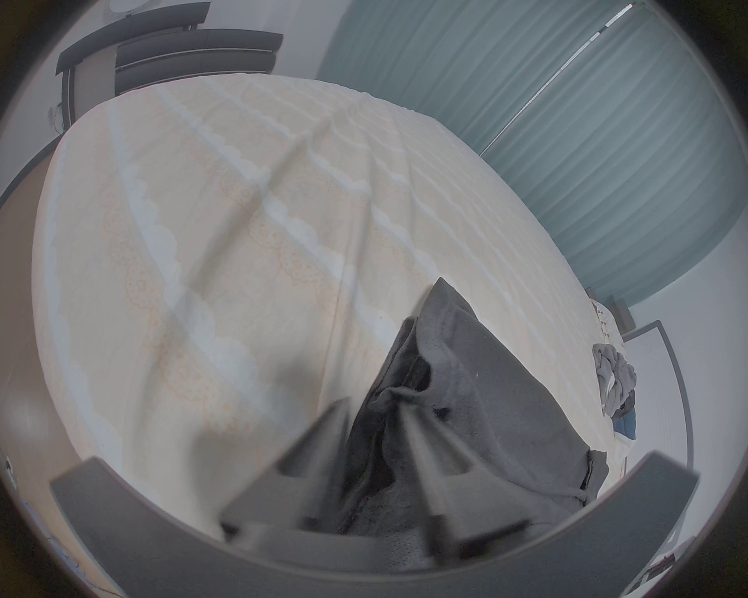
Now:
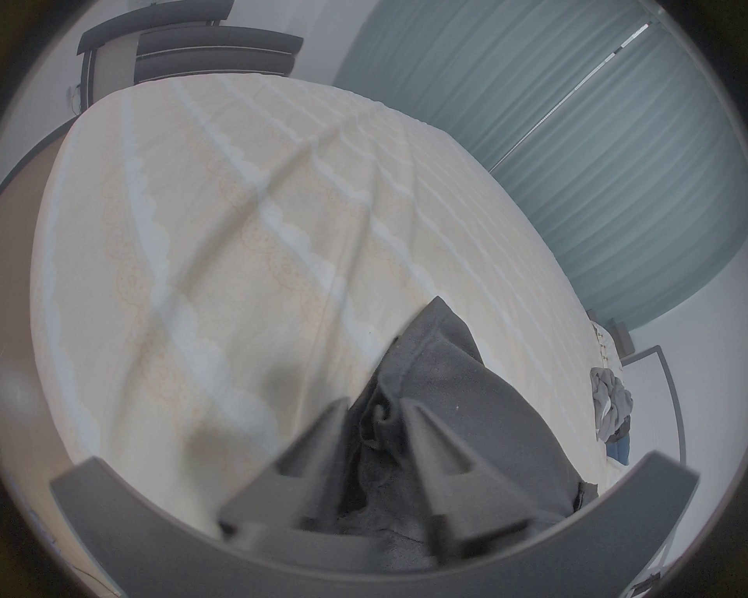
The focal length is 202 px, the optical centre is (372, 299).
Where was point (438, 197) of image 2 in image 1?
[433, 184]
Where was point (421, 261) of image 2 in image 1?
[423, 247]
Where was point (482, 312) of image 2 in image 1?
[485, 293]
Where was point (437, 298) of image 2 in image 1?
[441, 280]
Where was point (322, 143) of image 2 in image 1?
[316, 137]
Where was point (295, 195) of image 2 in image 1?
[296, 189]
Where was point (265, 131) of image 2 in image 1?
[259, 129]
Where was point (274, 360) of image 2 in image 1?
[294, 350]
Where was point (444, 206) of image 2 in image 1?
[440, 192]
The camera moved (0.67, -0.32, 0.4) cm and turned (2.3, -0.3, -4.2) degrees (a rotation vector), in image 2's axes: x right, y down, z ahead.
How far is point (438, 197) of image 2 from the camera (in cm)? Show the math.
Match in image 1: (433, 184)
Lens distortion: too large to triangulate
Depth by eye ≈ 25.6 cm
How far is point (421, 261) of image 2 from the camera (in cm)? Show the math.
Match in image 1: (423, 247)
Lens distortion: small
Without the rotation = (423, 247) rotated by (-2.3, 0.3, 4.2) degrees = (427, 259)
Parallax in x = 427 − 421 = 6 px, too small to triangulate
Depth by eye ≈ 16.9 cm
